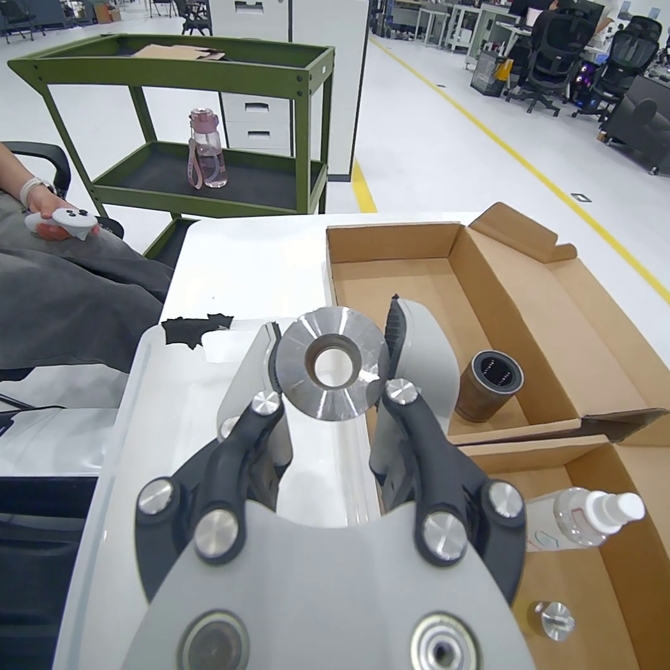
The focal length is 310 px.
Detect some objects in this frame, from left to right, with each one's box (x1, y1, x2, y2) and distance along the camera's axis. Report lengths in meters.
- green metal cart: [8, 34, 334, 257], 0.987 m
- black tape piece: [161, 313, 234, 350], 0.295 m
- pink water bottle: [188, 108, 228, 190], 0.949 m
- white filing cabinet: [210, 0, 369, 180], 1.655 m
- small silver metal cylinder: [456, 350, 524, 422], 0.325 m
- black office chair: [505, 12, 595, 117], 2.901 m
- clear plastic bottle: [526, 487, 645, 551], 0.191 m
- small silver metal cylinder: [527, 601, 575, 642], 0.199 m
- black office chair: [571, 30, 659, 123], 2.568 m

